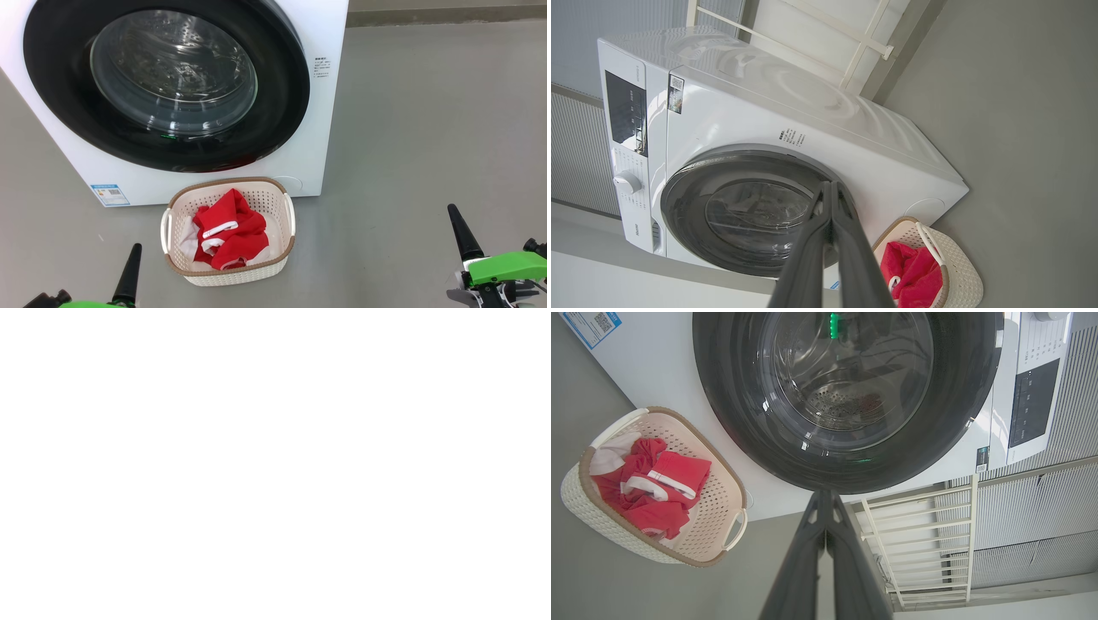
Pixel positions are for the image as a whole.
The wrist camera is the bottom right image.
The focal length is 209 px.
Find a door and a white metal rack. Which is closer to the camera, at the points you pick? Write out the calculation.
Door: at (730, 418), depth ≈ 40.3 cm
White metal rack: at (919, 533), depth ≈ 191.4 cm
Comparison: 40.3 < 191.4
Closer: door
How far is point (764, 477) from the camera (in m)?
0.530
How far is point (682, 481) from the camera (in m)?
0.390
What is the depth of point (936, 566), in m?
2.153
